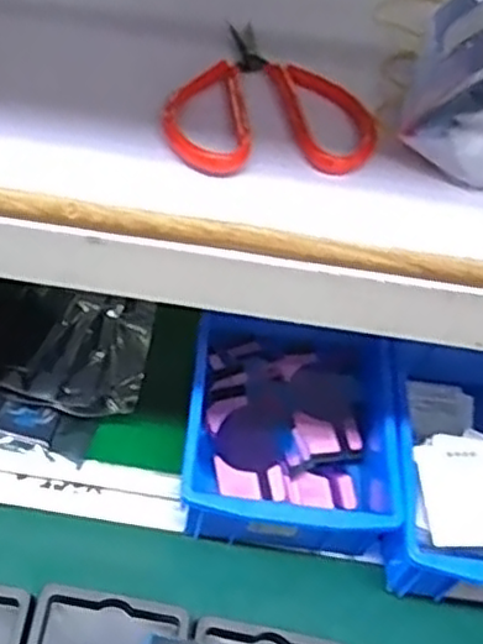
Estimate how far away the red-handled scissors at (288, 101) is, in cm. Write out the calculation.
Edges: (160, 119), (376, 120)
Real size across the line of sight ~ 10.9 cm
Size in pixels = sqrt((376 - 160)**2 + (120 - 119)**2) = 216 px
Focal length ~ 780 px
Distance from the camera = focal length * real size / size in pixels = 780 * 10.9 / 216 = 39.4 cm
